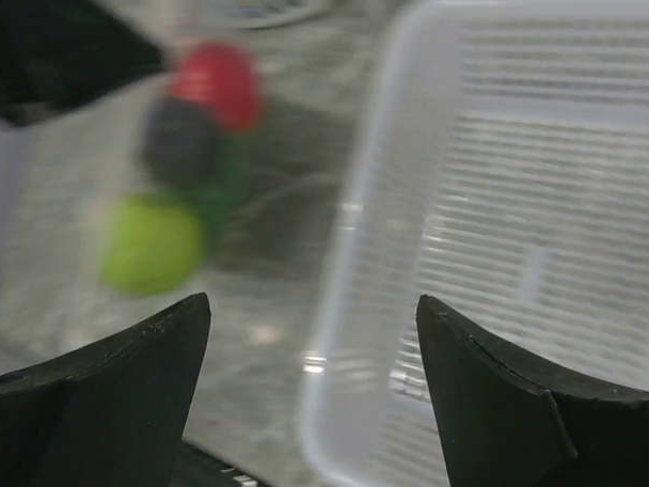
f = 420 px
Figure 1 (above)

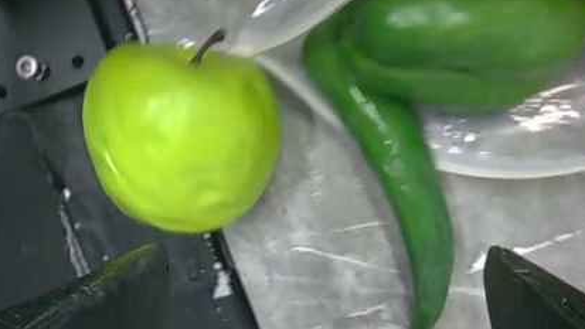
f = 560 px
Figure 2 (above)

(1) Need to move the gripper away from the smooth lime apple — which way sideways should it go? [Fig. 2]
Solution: right
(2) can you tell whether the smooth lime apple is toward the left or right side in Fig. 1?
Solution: left
